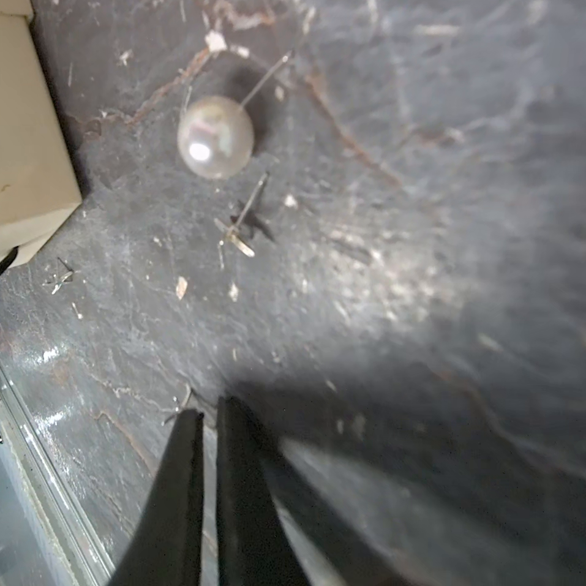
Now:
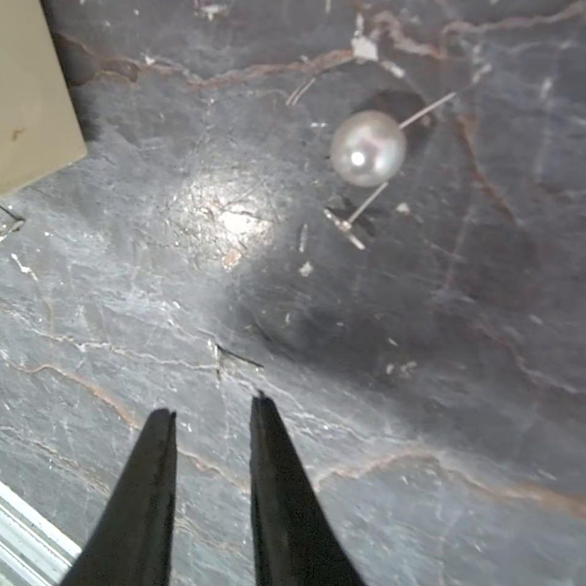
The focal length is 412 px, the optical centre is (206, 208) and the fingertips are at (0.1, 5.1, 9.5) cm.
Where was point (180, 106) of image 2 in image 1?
[125, 146]
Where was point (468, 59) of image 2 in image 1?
[293, 11]
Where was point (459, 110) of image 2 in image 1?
[303, 70]
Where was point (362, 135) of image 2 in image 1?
[194, 122]
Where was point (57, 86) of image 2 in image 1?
[57, 152]
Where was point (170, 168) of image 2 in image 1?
[130, 204]
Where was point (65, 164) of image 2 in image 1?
[63, 212]
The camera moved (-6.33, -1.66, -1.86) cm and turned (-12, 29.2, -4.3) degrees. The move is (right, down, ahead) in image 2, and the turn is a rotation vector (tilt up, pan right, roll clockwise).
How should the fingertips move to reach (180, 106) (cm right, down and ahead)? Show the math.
Same point in image 1: (125, 146)
Lens distortion: small
Without the rotation = (125, 146) rotated by (12, -29.2, 4.3) degrees = (-150, 0)
Parallax in x = -150 − 180 = -330 px
Pixels from centre = -150 − 206 = -356 px
Depth = (focal length × move right − pixels from centre × move ahead) / parallax = (412 × (-6.33) − (-356) × (-1.86)) / (-330) = (-2607.96 − 662.16) / (-330) = -3270.12 / (-330) = 9.9 cm
Right of the camera ≈ -0.6 cm
Down from the camera ≈ -2.3 cm
From the fingertips = (right, down, depth) − fingertips = (-0.6, -2.3, 9.9) − (0.1, 5.1, 9.5) = (-0.7, -7.4, 0.4) cm
Between the fingers? no
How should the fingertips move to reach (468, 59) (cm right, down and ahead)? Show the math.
Same point in image 1: (293, 11)
Lens distortion: small
Without the rotation = (293, 11) rotated by (12, -29.2, 4.3) degrees = (95, -114)
Parallax in x = 95 − 468 = -373 px
Pixels from centre = 95 − 206 = -111 px
Depth = (focal length × move right − pixels from centre × move ahead) / parallax = (412 × (-6.33) − (-111) × (-1.86)) / (-373) = (-2607.96 − 206.46) / (-373) = -2814.42 / (-373) = 7.5 cm
Right of the camera ≈ 4.8 cm
Down from the camera ≈ -2.5 cm
From the fingertips = (right, down, depth) − fingertips = (4.8, -2.5, 7.5) − (0.1, 5.1, 9.5) = (4.7, -7.6, -2.0) cm
Between the fingers? no
